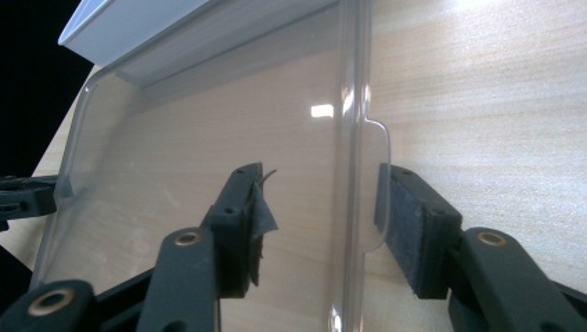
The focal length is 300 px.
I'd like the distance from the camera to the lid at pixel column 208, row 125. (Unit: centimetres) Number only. 21.7
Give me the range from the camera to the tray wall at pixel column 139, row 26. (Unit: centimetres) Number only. 23.3
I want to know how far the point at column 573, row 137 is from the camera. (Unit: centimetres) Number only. 9.6
